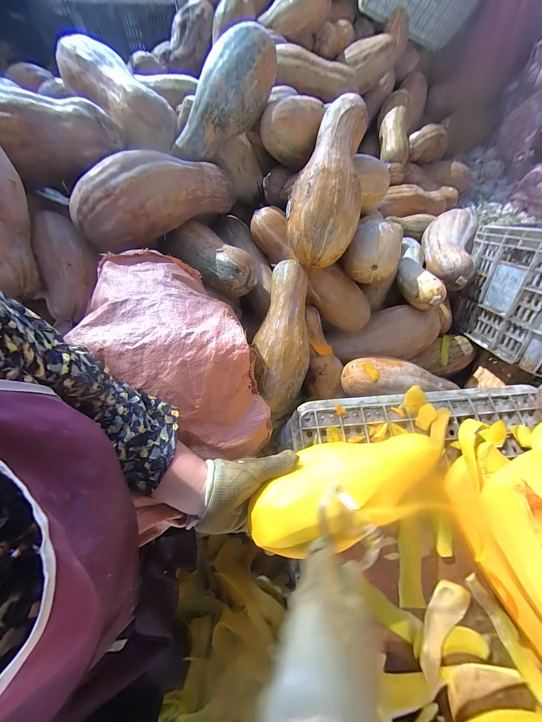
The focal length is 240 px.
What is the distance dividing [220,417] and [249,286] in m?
0.326

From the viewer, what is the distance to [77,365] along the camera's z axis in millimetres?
236

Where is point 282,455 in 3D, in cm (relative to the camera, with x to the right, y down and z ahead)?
(1.4, 11.6, 29.8)

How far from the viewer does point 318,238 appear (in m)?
0.505

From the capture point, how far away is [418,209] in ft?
3.753

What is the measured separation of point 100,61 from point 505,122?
1.853 metres

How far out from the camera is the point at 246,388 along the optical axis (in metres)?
0.370

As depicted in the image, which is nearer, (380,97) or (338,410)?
(338,410)

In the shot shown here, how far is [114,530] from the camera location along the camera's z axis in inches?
7.34

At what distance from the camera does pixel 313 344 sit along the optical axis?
0.627 meters

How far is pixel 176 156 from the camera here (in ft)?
1.766

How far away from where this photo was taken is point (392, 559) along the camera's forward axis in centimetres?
35.0

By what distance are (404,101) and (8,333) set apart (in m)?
2.246

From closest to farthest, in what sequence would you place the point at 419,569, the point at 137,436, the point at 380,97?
the point at 137,436 < the point at 419,569 < the point at 380,97

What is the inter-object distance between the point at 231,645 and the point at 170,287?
678 millimetres

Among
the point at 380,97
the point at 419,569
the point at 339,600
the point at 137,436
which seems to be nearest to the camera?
the point at 339,600

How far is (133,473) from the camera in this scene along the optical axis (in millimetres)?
266

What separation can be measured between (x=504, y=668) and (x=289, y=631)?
14.28 inches

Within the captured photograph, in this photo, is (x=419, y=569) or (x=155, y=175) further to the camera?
(x=155, y=175)

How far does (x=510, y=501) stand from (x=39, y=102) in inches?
37.18

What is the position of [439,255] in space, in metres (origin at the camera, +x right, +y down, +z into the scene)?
(0.505, -0.317, 0.731)

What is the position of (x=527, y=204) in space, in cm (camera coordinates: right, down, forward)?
(123.6, -75.4, 117.7)

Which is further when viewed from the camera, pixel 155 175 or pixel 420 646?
pixel 155 175
